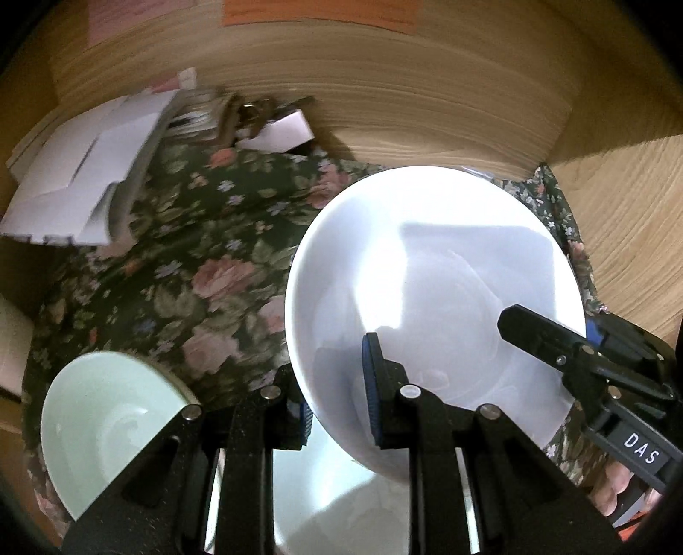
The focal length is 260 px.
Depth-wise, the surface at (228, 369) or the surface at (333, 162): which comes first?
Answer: the surface at (228, 369)
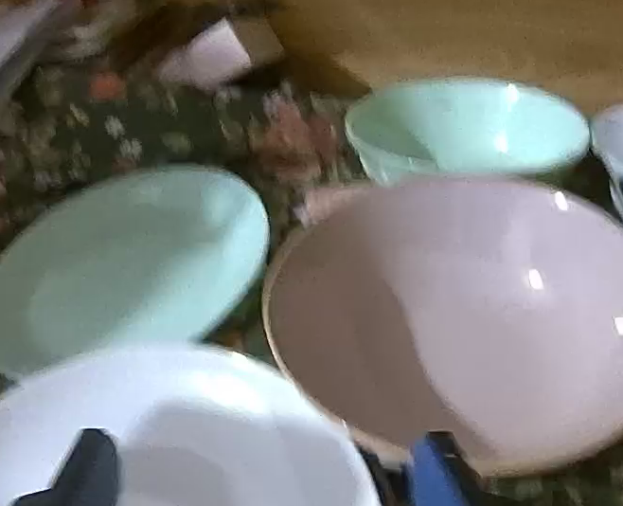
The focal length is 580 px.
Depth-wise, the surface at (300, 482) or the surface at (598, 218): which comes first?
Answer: the surface at (300, 482)
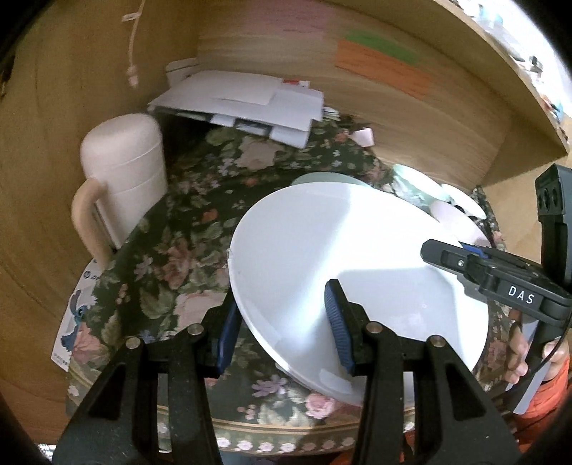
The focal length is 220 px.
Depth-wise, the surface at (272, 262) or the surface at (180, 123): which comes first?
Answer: the surface at (272, 262)
